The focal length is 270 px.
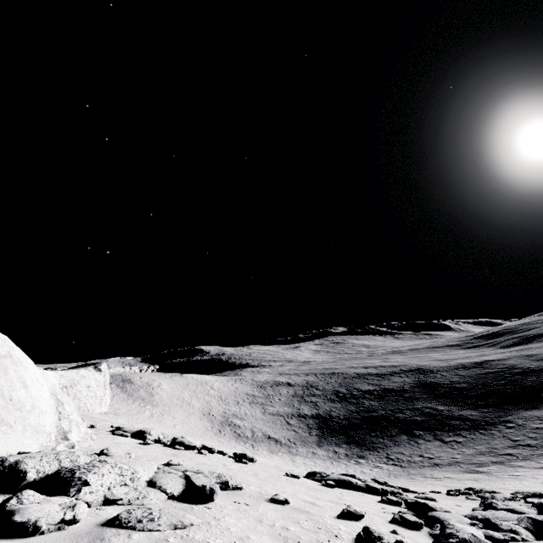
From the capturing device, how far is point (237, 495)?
614cm

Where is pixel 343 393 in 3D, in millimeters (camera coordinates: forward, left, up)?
(76062, -20085, -34109)

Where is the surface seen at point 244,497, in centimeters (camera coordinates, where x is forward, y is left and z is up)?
(609, 60, -507)

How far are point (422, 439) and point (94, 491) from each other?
174 ft

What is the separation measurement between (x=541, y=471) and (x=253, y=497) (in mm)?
33998

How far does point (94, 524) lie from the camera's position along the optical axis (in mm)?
3514

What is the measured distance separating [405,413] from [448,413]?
7.65 meters

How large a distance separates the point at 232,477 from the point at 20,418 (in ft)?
18.4

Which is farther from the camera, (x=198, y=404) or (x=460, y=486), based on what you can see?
(x=198, y=404)

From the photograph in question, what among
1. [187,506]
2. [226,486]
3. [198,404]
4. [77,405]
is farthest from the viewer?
[198,404]

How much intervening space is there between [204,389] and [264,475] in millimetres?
73450

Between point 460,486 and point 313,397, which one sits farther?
point 313,397

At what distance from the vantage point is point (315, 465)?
38.4m

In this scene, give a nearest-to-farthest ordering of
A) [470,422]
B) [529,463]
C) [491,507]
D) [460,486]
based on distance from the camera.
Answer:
[491,507] → [460,486] → [529,463] → [470,422]

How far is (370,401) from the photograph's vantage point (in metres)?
66.4

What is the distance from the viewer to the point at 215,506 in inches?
201

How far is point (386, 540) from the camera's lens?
4.15 m

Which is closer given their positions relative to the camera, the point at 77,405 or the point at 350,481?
the point at 350,481

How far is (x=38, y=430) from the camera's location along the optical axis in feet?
24.4

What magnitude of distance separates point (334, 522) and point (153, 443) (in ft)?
37.7

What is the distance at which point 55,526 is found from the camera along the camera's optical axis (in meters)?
3.16

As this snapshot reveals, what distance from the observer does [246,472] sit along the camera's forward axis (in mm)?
10164

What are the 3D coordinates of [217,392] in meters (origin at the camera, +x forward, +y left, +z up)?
(76.31, 15.14, -33.98)
